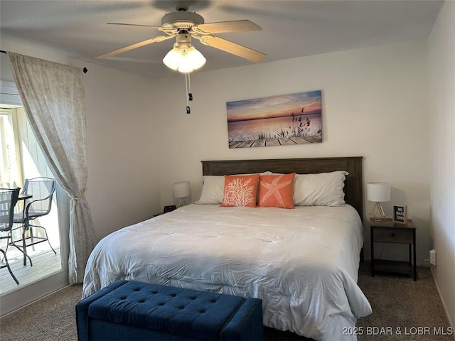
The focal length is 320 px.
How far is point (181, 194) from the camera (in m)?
4.14
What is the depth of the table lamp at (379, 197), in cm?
321.1
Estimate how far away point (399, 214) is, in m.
3.18
